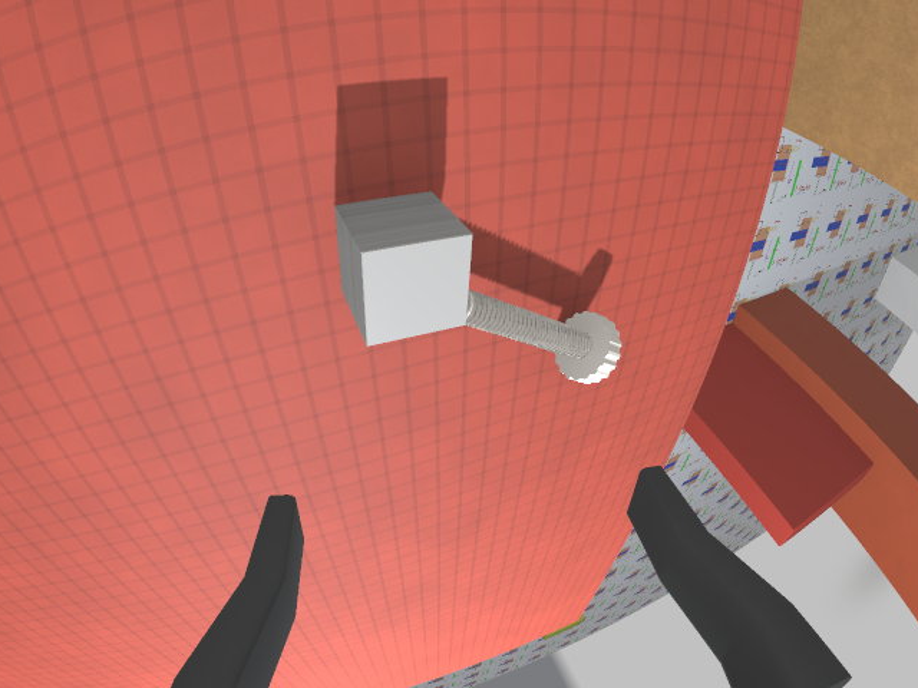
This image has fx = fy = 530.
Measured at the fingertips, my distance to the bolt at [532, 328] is 13.8 cm.
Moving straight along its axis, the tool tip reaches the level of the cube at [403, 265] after 8.4 cm.
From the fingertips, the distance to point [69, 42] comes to 18.8 cm.
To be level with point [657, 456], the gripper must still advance 24.4 cm.
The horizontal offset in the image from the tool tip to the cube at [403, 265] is 1.3 cm to the left.
